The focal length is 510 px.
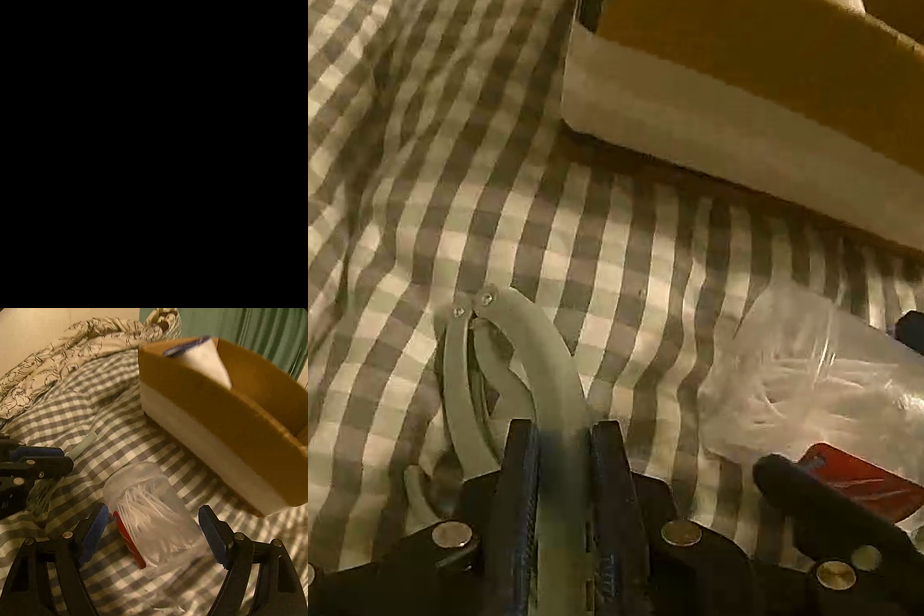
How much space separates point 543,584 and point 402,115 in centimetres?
19.4

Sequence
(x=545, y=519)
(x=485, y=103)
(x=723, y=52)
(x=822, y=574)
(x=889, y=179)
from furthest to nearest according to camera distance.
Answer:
(x=485, y=103) → (x=889, y=179) → (x=723, y=52) → (x=545, y=519) → (x=822, y=574)

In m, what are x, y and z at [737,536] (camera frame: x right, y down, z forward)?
(0.043, 0.078, 0.159)

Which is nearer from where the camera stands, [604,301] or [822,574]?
[822,574]

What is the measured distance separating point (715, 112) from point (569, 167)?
65 mm

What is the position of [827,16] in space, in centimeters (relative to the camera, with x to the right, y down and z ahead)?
(6.1, -7.9, 11.6)

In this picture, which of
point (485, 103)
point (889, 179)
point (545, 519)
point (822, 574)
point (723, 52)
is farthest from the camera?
point (485, 103)

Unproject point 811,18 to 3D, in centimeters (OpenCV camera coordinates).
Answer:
(5.6, -7.9, 11.8)

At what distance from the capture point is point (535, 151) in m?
0.195

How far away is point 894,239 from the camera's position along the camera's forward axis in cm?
20.3

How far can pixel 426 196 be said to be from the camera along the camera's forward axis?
0.583ft

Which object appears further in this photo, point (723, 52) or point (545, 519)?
point (723, 52)

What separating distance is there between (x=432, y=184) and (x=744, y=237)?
0.417 ft

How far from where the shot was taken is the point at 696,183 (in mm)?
201

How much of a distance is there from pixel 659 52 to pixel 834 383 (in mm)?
118

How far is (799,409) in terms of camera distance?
15.2 cm

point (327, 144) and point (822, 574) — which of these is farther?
point (327, 144)

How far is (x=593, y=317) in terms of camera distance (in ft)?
0.554

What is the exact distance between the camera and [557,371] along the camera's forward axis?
13.0 cm

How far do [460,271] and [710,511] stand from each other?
118 mm

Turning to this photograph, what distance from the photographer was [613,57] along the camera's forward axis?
0.147 m

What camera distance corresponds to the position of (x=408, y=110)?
0.659 feet

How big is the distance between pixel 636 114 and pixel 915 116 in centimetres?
9.7
